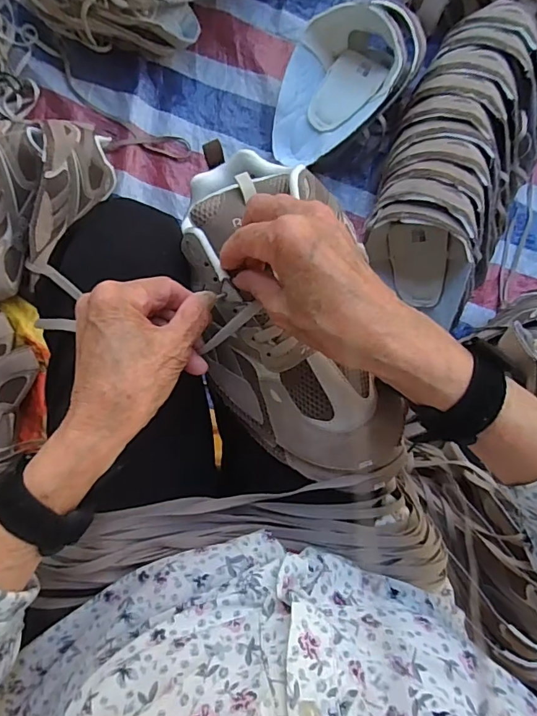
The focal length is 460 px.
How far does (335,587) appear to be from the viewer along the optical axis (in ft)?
1.002

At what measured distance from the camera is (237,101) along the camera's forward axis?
2.645 ft

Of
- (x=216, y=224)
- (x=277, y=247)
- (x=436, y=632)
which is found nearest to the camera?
(x=277, y=247)

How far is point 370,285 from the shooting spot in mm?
256

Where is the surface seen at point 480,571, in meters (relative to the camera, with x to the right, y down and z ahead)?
(0.278, 0.280, 0.613)

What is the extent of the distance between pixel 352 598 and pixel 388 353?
168 mm

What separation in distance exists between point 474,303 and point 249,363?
25.46 inches

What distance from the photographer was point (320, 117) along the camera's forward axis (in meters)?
0.784

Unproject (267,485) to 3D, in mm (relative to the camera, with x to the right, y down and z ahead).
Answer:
(-1, 109, 396)

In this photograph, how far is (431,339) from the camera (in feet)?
0.841

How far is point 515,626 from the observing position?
58.5cm

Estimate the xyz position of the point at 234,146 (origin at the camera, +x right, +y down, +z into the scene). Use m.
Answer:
(-0.061, -0.377, 0.809)

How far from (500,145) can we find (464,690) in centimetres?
72.3

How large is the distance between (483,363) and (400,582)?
0.196 meters

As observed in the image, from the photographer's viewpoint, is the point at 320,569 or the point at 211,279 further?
the point at 211,279

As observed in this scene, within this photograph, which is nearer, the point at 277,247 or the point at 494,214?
the point at 277,247

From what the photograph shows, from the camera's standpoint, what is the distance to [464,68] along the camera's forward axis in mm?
701

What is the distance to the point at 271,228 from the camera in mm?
255

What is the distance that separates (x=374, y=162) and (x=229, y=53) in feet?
1.063

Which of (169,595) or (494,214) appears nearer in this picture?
(169,595)

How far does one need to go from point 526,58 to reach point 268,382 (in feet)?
2.337

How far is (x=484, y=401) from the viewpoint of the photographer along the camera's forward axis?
0.260 m

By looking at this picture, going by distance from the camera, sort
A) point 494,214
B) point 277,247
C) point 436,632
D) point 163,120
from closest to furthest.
point 277,247
point 436,632
point 494,214
point 163,120
